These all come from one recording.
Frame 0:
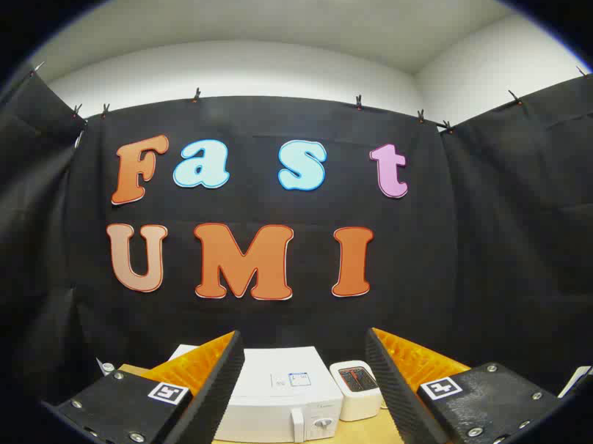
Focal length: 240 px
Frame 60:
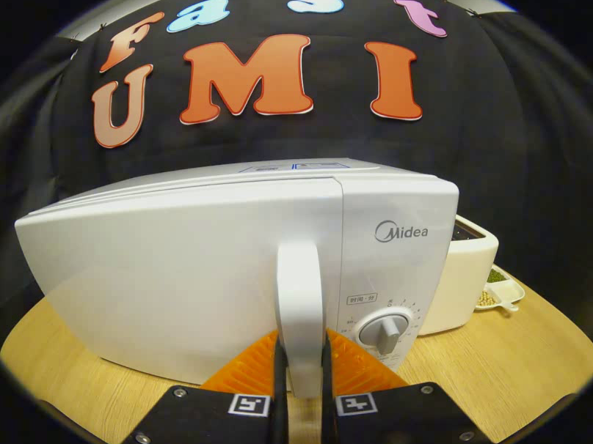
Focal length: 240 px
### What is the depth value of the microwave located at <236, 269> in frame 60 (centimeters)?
12.6 centimeters

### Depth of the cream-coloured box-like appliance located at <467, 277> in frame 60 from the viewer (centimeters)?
21.6 centimeters

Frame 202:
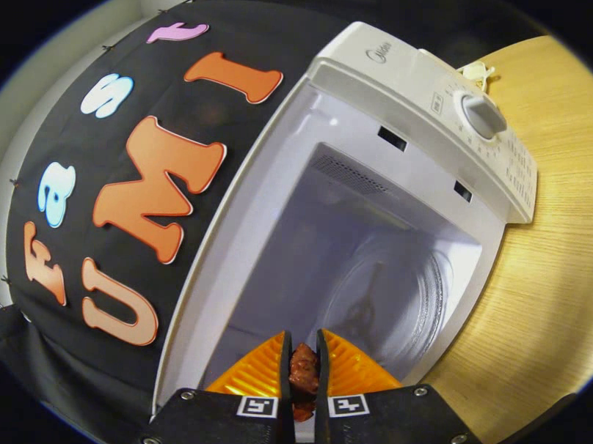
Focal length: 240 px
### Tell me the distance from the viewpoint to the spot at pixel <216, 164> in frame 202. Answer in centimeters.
55.4 centimeters

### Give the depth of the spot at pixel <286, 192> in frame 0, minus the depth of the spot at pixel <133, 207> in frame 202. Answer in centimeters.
35.0 centimeters

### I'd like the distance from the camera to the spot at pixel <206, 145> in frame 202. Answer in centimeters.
54.6 centimeters

